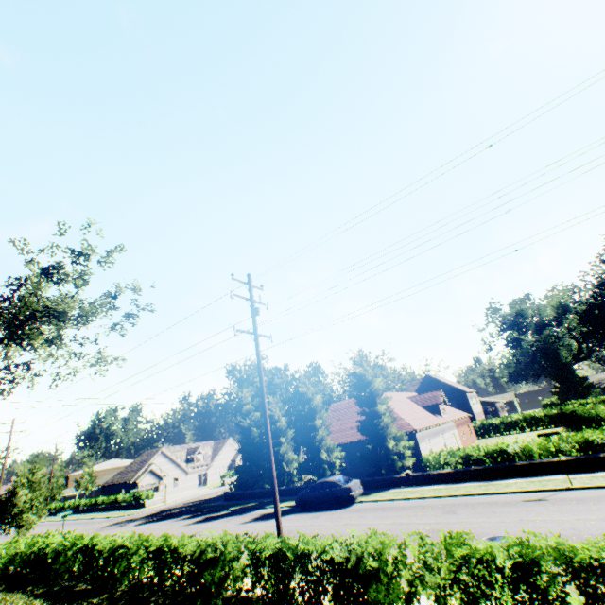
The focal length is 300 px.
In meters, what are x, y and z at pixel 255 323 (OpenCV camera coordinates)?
(-2.11, 0.96, 13.65)

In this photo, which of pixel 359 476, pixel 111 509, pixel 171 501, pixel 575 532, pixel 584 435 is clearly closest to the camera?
pixel 575 532

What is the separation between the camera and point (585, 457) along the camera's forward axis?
54.8 ft

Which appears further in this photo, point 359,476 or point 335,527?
point 359,476

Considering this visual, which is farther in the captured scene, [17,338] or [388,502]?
[388,502]

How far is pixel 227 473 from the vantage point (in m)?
51.0

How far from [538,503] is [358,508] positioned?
31.1 feet

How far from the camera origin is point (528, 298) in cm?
7469

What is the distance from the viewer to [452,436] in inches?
1357

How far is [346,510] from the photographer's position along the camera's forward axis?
60.6 ft

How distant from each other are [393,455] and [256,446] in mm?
15041

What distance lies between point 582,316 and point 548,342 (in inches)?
894

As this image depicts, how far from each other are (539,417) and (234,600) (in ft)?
158

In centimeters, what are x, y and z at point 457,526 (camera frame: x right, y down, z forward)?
(642, 928, 1256)

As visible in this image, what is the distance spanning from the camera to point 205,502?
33.3 metres

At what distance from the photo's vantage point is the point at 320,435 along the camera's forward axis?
2761 centimetres

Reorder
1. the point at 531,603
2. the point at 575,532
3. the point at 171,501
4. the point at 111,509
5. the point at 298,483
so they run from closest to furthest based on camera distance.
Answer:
the point at 531,603, the point at 575,532, the point at 298,483, the point at 171,501, the point at 111,509

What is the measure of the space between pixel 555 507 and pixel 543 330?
6932 cm

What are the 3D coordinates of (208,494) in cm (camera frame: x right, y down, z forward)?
(-1263, 2583, 4062)

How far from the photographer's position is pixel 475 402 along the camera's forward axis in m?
55.4

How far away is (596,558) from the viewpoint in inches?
199

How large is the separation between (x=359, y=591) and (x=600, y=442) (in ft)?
60.6
